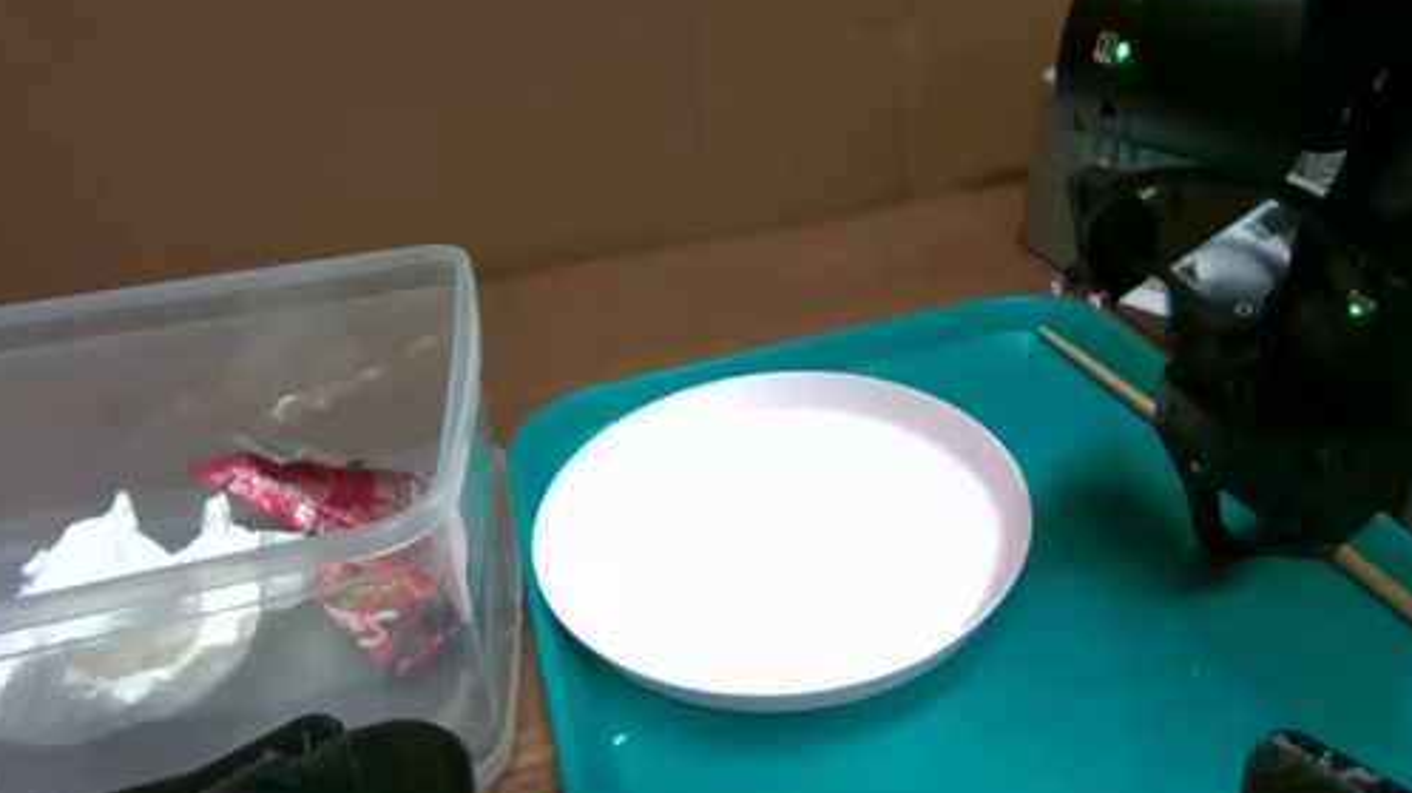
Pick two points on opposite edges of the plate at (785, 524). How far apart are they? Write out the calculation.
Physical size ≈ 18.3 cm
Edge pixels: (532, 541), (1029, 541)
Apparent size = 1029 - 532 = 497 px
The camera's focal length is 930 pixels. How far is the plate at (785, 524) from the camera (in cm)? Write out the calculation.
Depth = focal length * physical size / apparent size = 930 * 18.3 / 497 = 34.2 cm
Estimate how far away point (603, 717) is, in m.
0.299
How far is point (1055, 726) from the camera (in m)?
0.290
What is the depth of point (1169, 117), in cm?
22.6
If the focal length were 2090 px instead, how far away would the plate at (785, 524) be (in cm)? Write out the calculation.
Depth = focal length * physical size / apparent size = 2090 * 18.3 / 497 = 77.0 cm
